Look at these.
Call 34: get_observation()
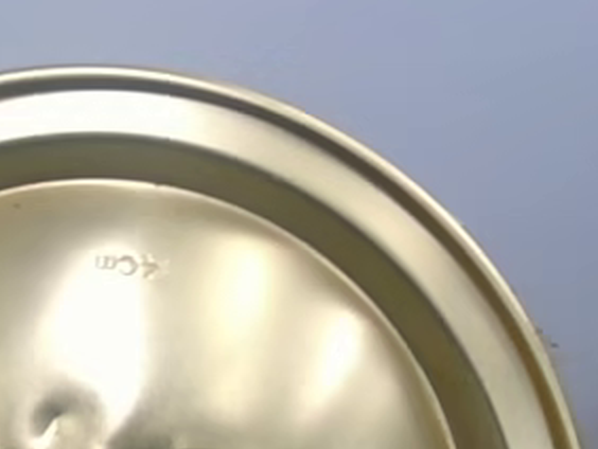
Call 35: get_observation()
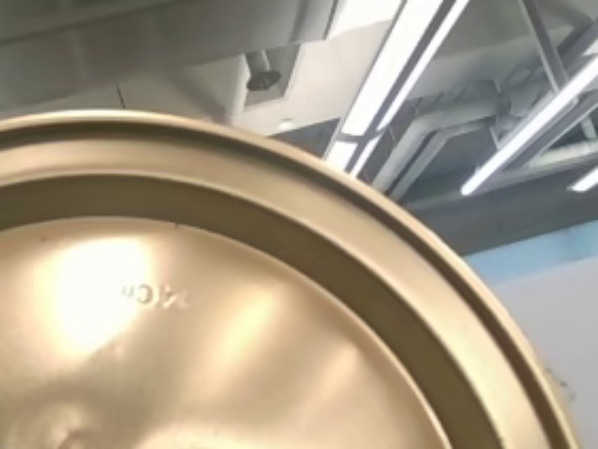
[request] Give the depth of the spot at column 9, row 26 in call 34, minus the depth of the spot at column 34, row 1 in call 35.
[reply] -1.919 m
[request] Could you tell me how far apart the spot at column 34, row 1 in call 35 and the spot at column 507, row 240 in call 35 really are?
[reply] ~4.049 m
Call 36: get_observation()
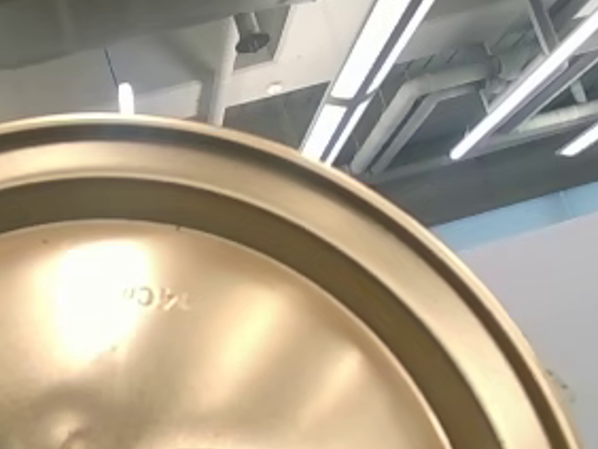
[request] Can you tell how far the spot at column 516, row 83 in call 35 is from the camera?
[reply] ~5.294 m
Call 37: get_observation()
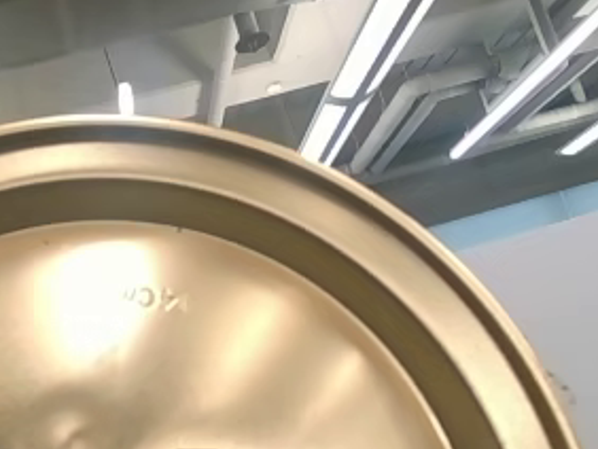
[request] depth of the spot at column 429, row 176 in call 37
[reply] ~5.654 m
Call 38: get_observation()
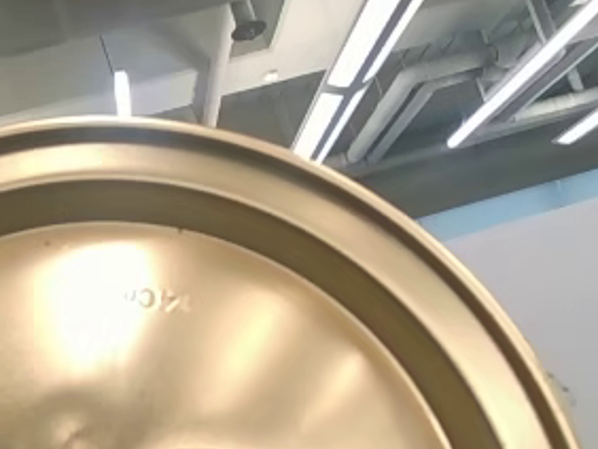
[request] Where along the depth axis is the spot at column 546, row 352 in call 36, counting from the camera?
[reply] ~0.673 m
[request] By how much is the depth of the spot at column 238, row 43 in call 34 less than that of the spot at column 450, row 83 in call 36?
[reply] 4.824 m
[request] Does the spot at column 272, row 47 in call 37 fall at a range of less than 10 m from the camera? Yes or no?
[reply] Yes
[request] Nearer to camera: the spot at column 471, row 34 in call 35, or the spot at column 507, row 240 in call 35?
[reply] The spot at column 471, row 34 in call 35
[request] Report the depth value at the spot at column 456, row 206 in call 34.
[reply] ~0.417 m
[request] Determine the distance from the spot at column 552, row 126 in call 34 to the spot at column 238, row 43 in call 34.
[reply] ~0.160 m
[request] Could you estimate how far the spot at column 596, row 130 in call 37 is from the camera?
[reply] ~5.625 m
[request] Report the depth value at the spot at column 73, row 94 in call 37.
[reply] ~3.977 m
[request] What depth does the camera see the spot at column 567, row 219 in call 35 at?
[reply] ~5.727 m
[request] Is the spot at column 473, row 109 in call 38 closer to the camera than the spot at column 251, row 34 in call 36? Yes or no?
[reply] No
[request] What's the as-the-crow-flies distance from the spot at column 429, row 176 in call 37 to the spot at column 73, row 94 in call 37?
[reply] ~2.589 m
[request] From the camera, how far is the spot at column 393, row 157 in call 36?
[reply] ~5.666 m
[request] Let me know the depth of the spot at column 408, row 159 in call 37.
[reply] ~5.669 m
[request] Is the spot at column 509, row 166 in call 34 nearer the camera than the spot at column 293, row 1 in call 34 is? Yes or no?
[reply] No
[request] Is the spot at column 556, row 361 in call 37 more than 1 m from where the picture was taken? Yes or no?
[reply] No
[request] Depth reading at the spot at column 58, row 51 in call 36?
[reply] ~2.781 m
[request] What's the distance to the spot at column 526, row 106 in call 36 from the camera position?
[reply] ~5.348 m
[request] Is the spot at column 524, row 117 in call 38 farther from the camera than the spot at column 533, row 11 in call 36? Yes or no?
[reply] Yes
